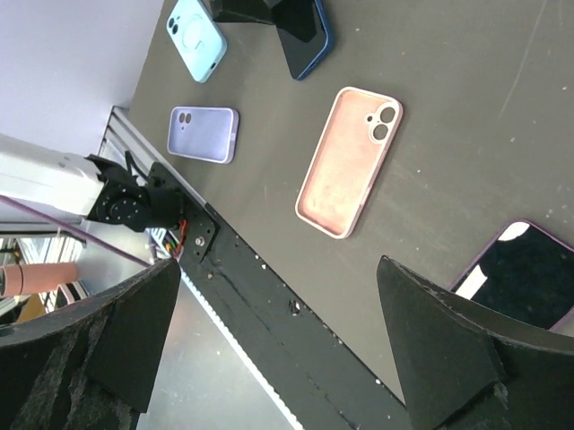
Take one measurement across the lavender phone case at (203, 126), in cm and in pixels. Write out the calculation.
Actual span ≈ 7.5 cm
Endpoints: (199, 158), (206, 108)
Span in the image = √((206 - 199)² + (158 - 108)²) = 50 px
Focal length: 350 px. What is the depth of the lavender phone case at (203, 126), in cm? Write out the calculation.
Distance = focal length × actual span / span in the image = 350 × 7.5 / 50 = 52.5 cm
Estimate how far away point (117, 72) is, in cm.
66.7
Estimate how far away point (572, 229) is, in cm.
25.9
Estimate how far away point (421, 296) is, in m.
0.10
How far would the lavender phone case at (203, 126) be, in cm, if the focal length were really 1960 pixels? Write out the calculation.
Distance = focal length × actual span / span in the image = 1960 × 7.5 / 50 = 294.0 cm
